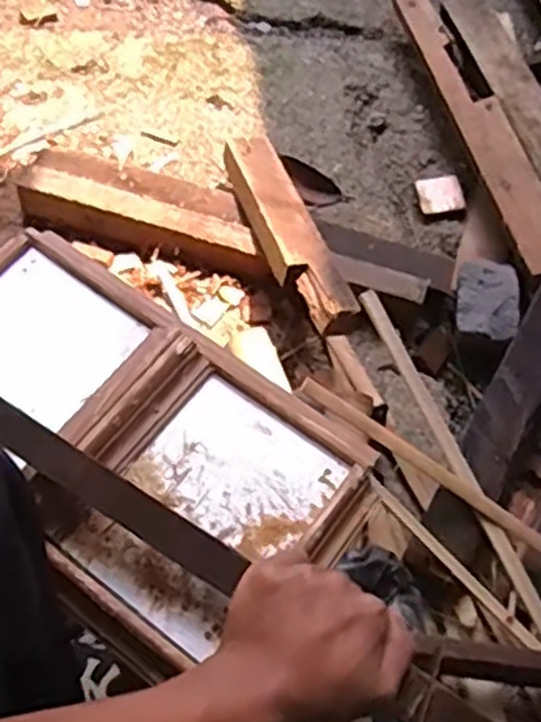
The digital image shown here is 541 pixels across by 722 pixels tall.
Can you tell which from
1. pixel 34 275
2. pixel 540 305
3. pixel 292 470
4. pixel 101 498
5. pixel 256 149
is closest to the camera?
pixel 101 498

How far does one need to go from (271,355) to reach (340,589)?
479mm

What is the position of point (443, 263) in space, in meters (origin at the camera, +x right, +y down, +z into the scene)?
(0.224, -0.126, 1.064)

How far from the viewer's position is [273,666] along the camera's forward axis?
1.530 ft

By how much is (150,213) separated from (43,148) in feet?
0.711

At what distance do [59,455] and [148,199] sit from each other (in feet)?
1.845

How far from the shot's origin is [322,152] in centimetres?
116.5

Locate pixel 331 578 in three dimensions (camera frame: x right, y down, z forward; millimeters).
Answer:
(37, 133, 491)

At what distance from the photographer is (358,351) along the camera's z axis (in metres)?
0.994

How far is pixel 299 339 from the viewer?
3.297 ft

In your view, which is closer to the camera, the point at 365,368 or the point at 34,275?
the point at 34,275

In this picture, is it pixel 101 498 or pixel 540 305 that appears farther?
pixel 540 305

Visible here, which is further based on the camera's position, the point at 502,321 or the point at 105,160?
the point at 105,160

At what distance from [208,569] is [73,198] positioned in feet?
2.049

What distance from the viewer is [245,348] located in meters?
0.939

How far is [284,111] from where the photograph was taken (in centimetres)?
119.9

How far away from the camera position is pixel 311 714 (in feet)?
1.508

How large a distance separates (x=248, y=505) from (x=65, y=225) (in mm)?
601

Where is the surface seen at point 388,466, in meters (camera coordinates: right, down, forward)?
(0.134, 0.120, 0.923)

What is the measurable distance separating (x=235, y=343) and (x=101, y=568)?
0.435 metres

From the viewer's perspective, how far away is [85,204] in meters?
1.022

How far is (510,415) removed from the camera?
85.9cm

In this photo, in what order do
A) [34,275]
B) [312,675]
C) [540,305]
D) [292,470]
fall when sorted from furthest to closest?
1. [540,305]
2. [34,275]
3. [292,470]
4. [312,675]
